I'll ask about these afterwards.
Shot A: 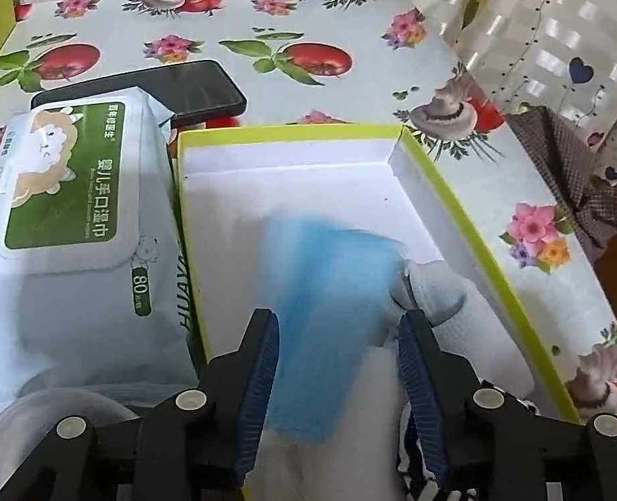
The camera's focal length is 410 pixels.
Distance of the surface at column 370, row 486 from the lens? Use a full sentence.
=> The estimated depth of the surface at column 370, row 486 from the camera is 13.6 centimeters.
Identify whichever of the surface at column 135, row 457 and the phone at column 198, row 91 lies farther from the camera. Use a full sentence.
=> Depth comparison of the surface at column 135, row 457 and the phone at column 198, row 91: the farther is the phone at column 198, row 91.
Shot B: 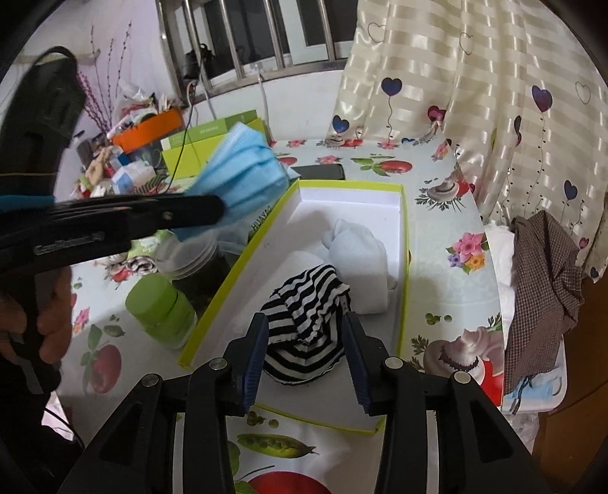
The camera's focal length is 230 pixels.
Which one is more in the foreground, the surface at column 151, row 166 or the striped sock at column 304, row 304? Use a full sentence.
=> Measured from the camera, the closer of the surface at column 151, row 166 and the striped sock at column 304, row 304 is the striped sock at column 304, row 304.
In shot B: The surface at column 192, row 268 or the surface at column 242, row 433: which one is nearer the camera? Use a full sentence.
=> Out of the surface at column 192, row 268 and the surface at column 242, row 433, closest to the camera is the surface at column 242, row 433.
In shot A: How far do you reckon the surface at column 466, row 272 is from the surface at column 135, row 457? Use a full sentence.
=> The surface at column 135, row 457 lies at a distance from the surface at column 466, row 272 of about 20.4 centimeters.
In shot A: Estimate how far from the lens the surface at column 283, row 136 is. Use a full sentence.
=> The image puts the surface at column 283, row 136 at a depth of 24.3 centimeters.
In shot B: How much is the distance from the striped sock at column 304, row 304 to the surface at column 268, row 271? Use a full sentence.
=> Going straight from the striped sock at column 304, row 304 to the surface at column 268, row 271 covers 8.9 centimeters.
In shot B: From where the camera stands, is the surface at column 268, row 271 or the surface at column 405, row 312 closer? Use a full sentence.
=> Comparing the surface at column 268, row 271 and the surface at column 405, row 312, the smaller distance from the camera belongs to the surface at column 405, row 312.
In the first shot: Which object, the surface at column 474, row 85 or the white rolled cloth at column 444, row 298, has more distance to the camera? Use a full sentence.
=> Between the surface at column 474, row 85 and the white rolled cloth at column 444, row 298, the more distant from the lens is the surface at column 474, row 85.
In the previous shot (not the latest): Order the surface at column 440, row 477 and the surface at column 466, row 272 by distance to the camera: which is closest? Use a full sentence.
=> In the depth comparison of the surface at column 440, row 477 and the surface at column 466, row 272, the closer one is the surface at column 440, row 477.
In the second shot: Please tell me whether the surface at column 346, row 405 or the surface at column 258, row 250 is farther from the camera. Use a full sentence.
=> Between the surface at column 346, row 405 and the surface at column 258, row 250, the more distant from the lens is the surface at column 258, row 250.
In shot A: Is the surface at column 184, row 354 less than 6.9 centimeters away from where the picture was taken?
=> No
